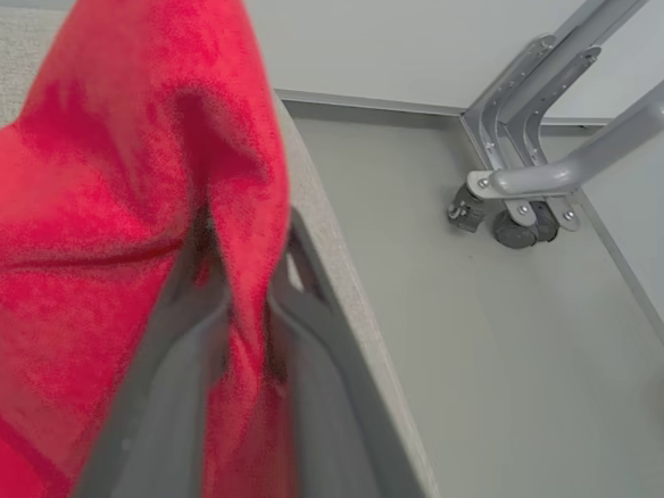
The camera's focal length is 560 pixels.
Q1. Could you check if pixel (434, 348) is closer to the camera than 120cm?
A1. Yes

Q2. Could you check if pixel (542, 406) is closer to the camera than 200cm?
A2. Yes

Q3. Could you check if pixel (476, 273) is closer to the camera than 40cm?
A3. No

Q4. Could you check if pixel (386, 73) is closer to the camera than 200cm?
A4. Yes

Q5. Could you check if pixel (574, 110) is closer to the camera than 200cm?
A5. Yes

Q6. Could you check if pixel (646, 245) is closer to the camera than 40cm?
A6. No

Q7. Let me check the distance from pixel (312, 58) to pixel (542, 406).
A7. 50.7cm

